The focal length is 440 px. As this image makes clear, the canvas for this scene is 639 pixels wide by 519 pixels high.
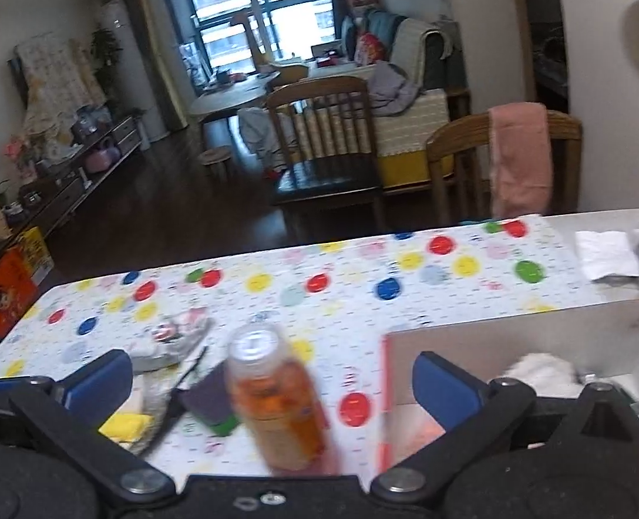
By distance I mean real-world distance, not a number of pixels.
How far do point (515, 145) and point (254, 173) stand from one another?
2277mm

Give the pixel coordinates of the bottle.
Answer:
[278, 405]

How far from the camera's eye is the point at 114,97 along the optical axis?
391.0cm

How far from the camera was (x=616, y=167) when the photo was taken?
2.638 feet

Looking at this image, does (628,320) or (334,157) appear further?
(334,157)

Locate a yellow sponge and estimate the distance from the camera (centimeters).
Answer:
(128, 425), 40.6 centimeters

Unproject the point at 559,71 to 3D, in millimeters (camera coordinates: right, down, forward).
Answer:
(1783, -1343, 2639)

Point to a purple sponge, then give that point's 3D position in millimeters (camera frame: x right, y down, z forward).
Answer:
(214, 396), at (-111, 148, 447)

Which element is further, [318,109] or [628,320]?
[318,109]

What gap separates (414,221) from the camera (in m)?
1.940

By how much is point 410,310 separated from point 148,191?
10.236 ft

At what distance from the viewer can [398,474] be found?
0.062 m

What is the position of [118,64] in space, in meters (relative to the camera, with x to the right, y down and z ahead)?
(-2.067, -2.064, 3.932)

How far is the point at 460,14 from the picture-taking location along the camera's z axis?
1655 mm

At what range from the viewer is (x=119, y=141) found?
3.802 m

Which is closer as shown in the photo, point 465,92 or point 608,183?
point 608,183

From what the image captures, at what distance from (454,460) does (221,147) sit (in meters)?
3.295

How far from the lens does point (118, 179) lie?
372.4 cm

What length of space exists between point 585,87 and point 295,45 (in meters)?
4.098

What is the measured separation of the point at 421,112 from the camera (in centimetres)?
178.4
